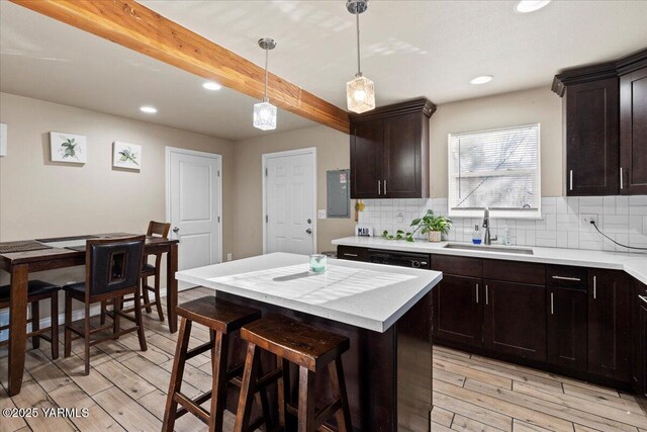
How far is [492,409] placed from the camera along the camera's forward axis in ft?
6.56

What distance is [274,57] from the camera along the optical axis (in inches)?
89.7

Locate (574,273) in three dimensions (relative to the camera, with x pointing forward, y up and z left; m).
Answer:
(2.27, -0.42, -1.85)

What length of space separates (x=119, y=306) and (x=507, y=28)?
424cm

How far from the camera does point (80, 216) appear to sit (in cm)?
354

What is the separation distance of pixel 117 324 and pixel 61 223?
4.61 ft

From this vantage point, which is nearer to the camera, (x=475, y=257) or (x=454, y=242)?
(x=475, y=257)

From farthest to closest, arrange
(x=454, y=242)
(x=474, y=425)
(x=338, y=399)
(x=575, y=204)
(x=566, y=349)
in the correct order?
(x=454, y=242) > (x=575, y=204) > (x=566, y=349) > (x=474, y=425) > (x=338, y=399)

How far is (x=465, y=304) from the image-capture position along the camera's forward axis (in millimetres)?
2689

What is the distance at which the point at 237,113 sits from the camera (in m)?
3.76

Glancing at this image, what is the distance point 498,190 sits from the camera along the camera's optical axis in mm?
3109

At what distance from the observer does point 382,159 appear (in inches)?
136

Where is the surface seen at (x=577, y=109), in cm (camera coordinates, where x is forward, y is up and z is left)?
(251, 86, -207)

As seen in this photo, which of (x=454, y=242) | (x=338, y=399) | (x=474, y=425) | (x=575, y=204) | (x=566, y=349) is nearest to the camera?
(x=338, y=399)

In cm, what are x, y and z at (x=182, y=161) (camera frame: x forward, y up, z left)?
(456, 81, 209)

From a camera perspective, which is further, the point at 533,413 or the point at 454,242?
the point at 454,242

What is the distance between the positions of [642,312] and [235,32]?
10.2 feet

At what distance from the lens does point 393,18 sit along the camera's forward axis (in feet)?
6.00

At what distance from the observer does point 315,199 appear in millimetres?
4363

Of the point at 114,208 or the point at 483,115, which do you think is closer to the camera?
the point at 483,115

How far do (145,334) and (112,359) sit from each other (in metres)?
0.49

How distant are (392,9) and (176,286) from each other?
10.2 ft

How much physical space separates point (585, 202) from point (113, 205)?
5036mm
